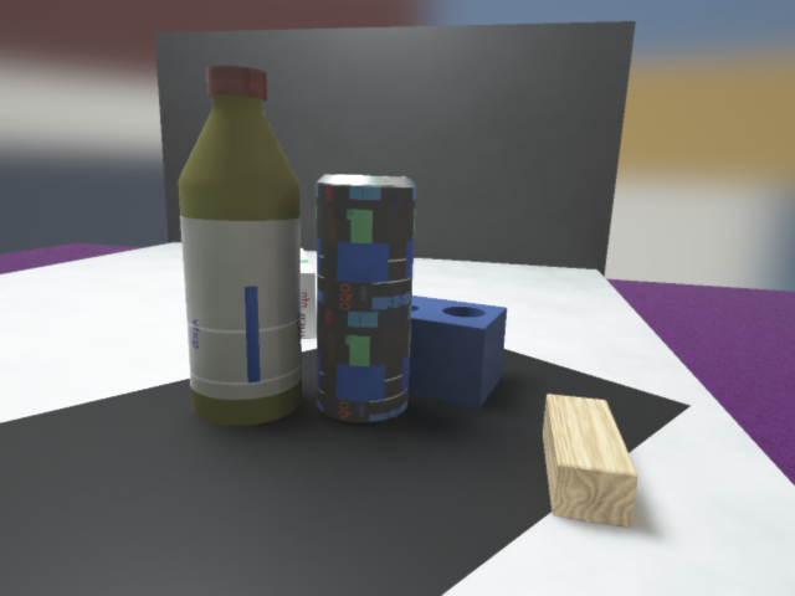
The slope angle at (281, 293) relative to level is 90 deg.
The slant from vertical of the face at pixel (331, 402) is 0 deg.
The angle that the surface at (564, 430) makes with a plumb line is 90 deg.
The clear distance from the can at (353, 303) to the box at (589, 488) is 8 cm.
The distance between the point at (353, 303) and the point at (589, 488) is 14 cm.
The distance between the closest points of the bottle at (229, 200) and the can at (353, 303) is 1 cm.
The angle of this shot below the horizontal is 13 deg.
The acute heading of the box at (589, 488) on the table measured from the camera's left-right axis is 78 deg.
